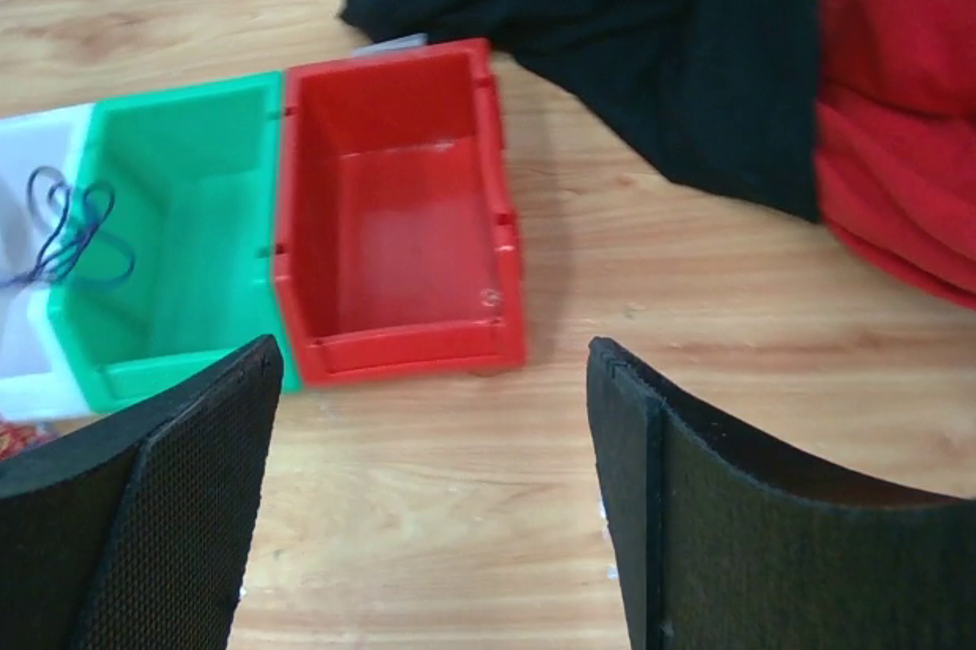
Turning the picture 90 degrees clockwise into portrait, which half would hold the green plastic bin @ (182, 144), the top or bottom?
Top
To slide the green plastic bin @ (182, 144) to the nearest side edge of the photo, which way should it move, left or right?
Left
